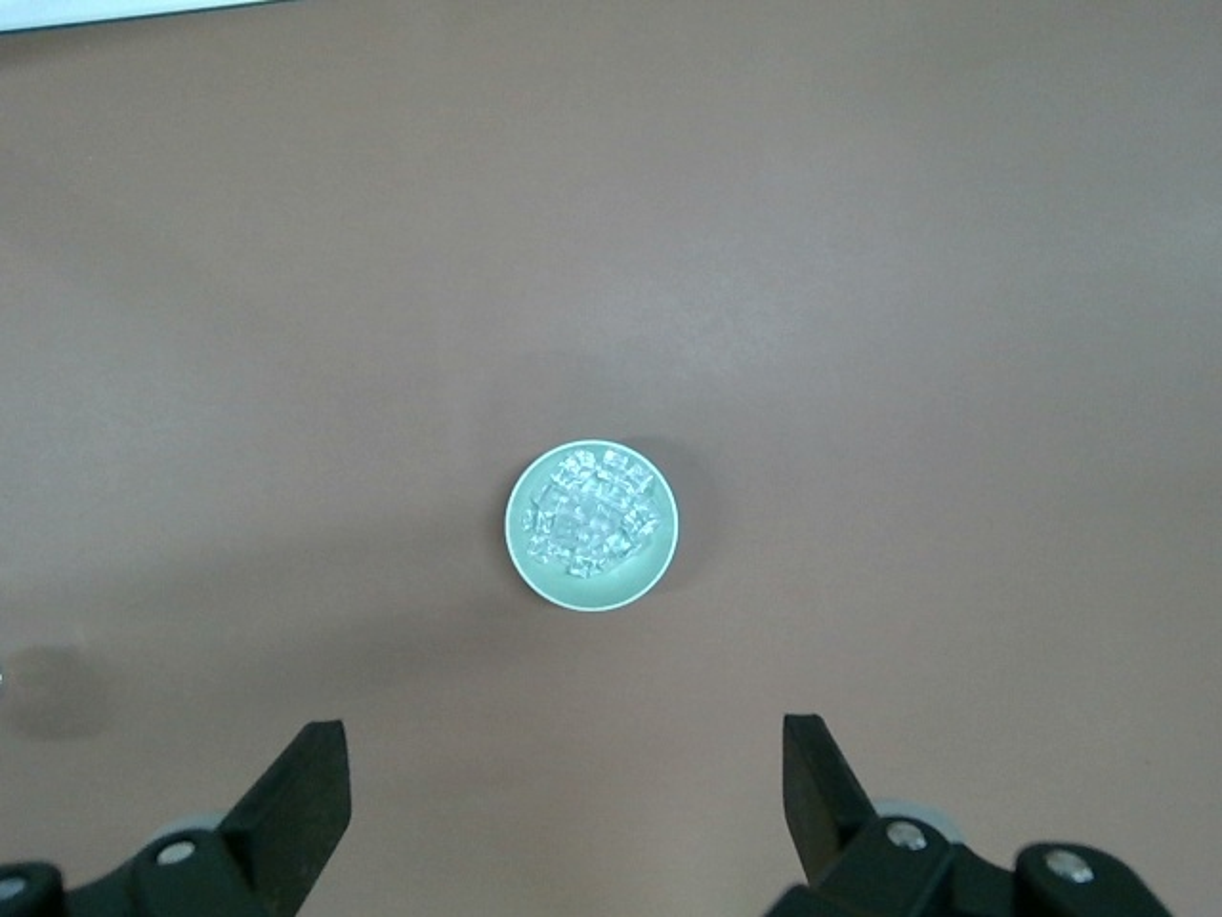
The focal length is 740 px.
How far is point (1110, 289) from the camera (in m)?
0.619
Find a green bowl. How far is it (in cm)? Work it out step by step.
Location: (617, 587)
Edges: (506, 525), (676, 525)
Span in pixels = 676 - 506 = 170 px
True span ≈ 13.4 cm
Distance = focal length * true span / span in pixels = 740 * 13.4 / 170 = 58.3 cm
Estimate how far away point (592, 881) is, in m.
0.653
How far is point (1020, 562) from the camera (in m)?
0.637
